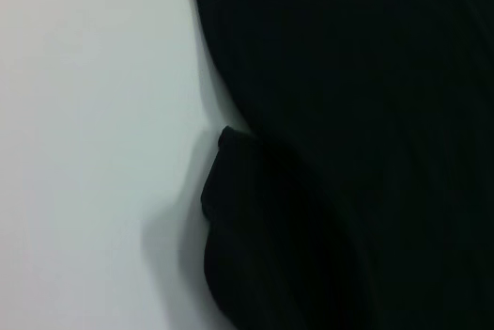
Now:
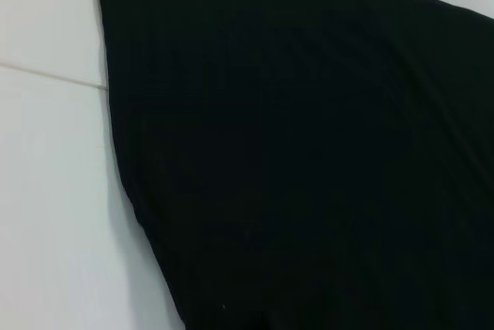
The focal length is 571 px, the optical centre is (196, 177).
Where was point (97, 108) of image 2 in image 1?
out of view
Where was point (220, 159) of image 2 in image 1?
[292, 52]
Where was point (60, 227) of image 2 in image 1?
[169, 95]
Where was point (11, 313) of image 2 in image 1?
[142, 156]
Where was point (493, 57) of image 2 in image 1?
out of view
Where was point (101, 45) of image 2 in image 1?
out of view
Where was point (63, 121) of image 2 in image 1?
[161, 8]
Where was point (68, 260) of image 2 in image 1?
[178, 122]
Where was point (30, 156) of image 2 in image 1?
[139, 36]
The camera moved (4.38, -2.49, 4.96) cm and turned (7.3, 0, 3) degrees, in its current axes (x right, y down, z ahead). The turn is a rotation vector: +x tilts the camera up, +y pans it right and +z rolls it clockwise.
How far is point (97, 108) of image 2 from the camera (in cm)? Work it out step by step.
In image 1: out of view, so can't triangulate
Estimated depth ≈ 30.9 cm
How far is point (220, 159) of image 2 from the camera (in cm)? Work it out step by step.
In image 1: (292, 52)
Lens distortion: small
Without the rotation = (292, 52) rotated by (-7.3, 0, -3) degrees = (285, 122)
Shift in x = 285 - 220 = 65 px
Pixels from centre = 285 - 196 = 89 px
Depth = (focal length * move right - pixels from centre * move ahead) / shift = (571 * 4.38 - 89 * 4.96) / 65 = (2500.98 - 441.44) / 65 = 2059.54 / 65 = 31.7 cm
